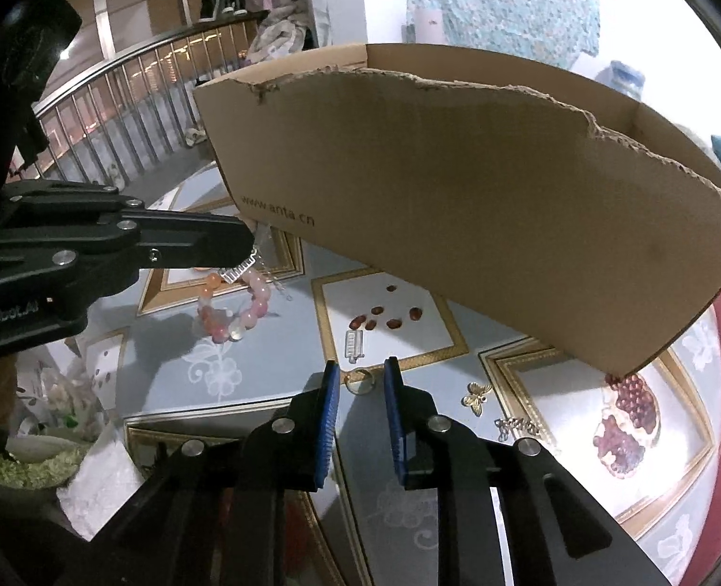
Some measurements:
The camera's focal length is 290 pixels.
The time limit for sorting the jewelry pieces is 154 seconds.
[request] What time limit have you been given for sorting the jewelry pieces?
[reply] My time limit for sorting the jewelry pieces is 154 seconds.
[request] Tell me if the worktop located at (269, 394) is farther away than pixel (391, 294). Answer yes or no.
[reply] no
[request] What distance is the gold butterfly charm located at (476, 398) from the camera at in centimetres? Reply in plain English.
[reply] 10 cm.
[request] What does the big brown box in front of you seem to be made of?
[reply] Corrugated cardboard
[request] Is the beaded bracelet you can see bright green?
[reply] No, it's pink and orange.
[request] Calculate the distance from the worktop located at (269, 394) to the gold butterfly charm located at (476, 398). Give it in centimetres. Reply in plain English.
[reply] That's roughly 8 cm.
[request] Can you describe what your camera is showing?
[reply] A black gripper reaches toward a small ring on a patterned tabletop with a few little charms, while another gripper at the left holds a beaded bracelet near a large cardboard box.
